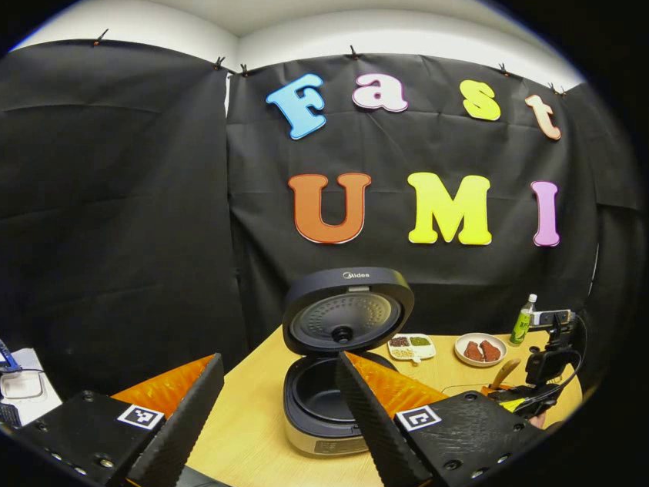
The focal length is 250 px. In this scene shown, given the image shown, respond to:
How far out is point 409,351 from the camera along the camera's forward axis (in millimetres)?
650

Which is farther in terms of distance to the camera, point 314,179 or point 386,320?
point 314,179

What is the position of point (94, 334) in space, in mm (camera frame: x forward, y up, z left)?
(458, -322, 702)

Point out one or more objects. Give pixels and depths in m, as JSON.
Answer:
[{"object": "rice cooker", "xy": [329, 403], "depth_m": 0.390}]

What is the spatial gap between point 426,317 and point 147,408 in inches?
37.50

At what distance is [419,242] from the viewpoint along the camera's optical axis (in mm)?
864

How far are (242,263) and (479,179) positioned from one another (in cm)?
105.6

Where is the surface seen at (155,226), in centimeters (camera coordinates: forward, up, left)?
(67.7, 7.1, 55.9)

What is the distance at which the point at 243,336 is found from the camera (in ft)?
3.40

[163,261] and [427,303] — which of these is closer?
[163,261]

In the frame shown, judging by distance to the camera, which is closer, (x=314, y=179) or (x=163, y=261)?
(x=163, y=261)

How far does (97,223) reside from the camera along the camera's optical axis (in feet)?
1.62

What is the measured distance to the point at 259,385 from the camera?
1.607ft

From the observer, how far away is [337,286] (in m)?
0.32

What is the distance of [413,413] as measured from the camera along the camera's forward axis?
0.07 m

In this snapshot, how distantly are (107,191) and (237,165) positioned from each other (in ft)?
1.85

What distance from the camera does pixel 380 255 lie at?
2.964 ft

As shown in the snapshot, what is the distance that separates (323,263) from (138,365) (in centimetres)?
84.3
